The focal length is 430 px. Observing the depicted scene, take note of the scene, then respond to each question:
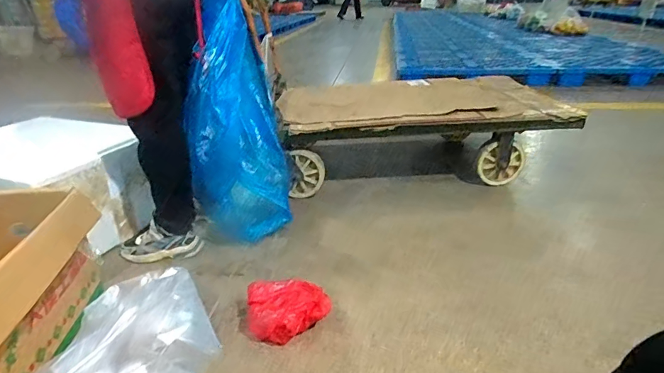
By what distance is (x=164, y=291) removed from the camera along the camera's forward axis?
3.412ft

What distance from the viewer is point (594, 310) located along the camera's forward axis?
1028mm

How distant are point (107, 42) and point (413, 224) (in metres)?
1.01

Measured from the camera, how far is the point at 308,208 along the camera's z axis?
5.314 ft

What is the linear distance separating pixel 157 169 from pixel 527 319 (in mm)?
1046

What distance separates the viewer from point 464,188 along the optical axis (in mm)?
1737

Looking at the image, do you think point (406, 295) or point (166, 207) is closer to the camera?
point (406, 295)

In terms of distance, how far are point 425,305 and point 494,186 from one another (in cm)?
81.7

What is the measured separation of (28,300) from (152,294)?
0.26 metres

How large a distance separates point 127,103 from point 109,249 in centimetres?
48.4

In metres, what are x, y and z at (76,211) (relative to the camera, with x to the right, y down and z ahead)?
(-0.560, 0.055, 0.933)

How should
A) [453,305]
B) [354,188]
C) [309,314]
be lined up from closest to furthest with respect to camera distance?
[309,314] < [453,305] < [354,188]

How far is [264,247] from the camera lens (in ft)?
4.40

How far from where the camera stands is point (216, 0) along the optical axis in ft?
3.85

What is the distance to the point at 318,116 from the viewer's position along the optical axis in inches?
67.99

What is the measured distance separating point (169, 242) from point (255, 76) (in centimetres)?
57.7

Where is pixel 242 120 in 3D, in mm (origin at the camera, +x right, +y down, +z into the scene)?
(-273, -201, 1293)

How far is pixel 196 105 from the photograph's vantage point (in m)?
1.14

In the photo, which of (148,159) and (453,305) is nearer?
(453,305)

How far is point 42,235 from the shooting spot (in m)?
0.86

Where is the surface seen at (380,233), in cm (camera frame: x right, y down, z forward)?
(16.2, 15.7, 141.9)

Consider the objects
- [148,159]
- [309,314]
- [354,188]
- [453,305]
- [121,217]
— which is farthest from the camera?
[354,188]
